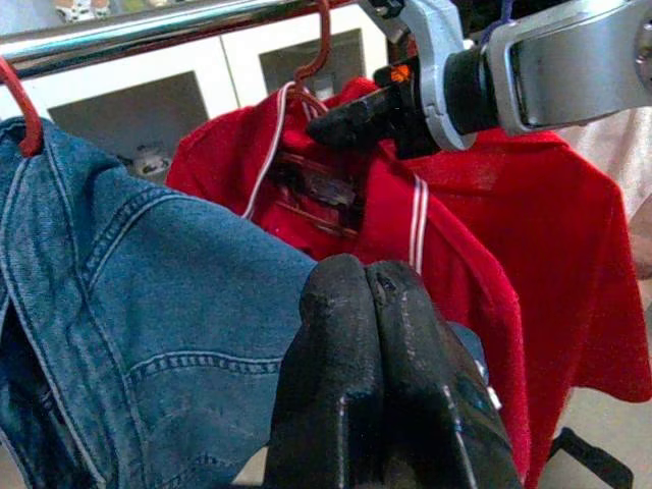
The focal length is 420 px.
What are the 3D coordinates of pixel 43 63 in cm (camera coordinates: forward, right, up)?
(20.0, -14.1, 9.1)

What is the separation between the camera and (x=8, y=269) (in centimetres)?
19.2

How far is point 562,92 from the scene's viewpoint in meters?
0.207

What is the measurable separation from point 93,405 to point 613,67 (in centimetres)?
31.3

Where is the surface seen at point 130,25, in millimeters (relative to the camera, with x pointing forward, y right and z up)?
(216, -106, 118)

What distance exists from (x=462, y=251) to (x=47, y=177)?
259mm

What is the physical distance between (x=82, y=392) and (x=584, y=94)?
0.298m

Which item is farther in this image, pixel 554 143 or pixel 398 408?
pixel 554 143

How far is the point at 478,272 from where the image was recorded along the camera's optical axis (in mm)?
301

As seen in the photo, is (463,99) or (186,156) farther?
(186,156)

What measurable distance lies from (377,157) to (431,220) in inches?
2.52

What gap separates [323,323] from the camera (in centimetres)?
6.8

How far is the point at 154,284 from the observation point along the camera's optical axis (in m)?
0.224

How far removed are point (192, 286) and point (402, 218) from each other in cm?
16.3

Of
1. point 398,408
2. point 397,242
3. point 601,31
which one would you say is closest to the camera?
point 398,408

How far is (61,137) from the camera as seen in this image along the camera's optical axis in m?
0.204

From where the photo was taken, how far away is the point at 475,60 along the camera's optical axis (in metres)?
0.233

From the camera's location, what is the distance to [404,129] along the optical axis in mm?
273

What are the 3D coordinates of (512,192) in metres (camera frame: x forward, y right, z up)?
(0.402, 0.177, 0.055)

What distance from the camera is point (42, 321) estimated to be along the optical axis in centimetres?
20.0

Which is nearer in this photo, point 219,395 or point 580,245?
point 219,395

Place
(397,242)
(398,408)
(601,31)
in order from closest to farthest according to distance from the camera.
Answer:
(398,408) < (601,31) < (397,242)

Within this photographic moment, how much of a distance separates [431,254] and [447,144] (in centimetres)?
9.1
